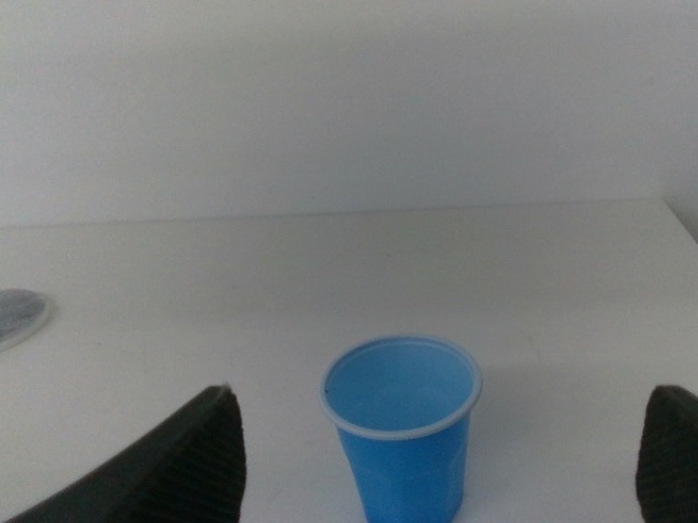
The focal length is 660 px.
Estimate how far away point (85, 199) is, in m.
0.663
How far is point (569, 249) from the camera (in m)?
0.561
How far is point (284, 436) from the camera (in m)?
0.372
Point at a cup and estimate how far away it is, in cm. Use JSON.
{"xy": [402, 384], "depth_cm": 32.2}
